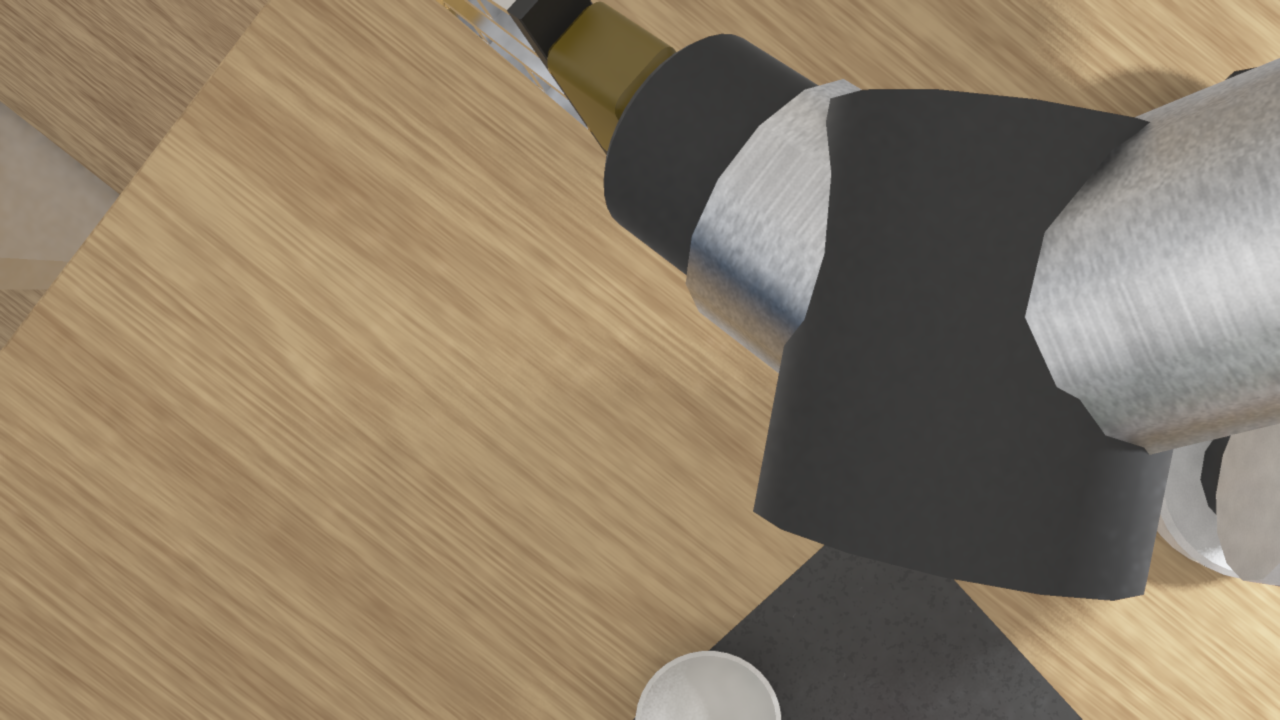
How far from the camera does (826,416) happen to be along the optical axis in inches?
12.83

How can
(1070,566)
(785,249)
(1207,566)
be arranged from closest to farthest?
(1070,566) < (785,249) < (1207,566)

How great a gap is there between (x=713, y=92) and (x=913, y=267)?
86 mm

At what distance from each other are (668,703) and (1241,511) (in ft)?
1.136

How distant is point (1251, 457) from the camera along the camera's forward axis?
703 mm

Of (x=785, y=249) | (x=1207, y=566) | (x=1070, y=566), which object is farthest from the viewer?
(x=1207, y=566)

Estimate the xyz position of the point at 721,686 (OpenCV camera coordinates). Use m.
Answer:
(0.050, 0.199, 0.835)

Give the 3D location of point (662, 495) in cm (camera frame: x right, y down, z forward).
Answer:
(1.4, 8.3, 83.5)

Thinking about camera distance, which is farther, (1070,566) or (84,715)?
(84,715)

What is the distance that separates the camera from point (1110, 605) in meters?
0.837

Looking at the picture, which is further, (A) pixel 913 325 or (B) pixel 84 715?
(B) pixel 84 715

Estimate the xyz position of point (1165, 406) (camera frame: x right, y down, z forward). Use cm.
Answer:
(11.4, 1.0, 29.8)

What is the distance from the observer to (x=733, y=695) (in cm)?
83.6

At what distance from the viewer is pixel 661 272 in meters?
0.829

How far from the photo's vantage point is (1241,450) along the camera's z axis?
715mm

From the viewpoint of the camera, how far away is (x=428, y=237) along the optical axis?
0.828 m

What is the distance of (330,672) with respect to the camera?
841 millimetres

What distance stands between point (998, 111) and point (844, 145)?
1.66 inches

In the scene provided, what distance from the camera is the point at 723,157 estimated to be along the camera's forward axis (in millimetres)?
359

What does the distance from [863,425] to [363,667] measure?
595mm

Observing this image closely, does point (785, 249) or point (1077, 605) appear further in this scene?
point (1077, 605)

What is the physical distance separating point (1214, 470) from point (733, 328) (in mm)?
514

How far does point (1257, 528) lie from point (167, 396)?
61.8 cm
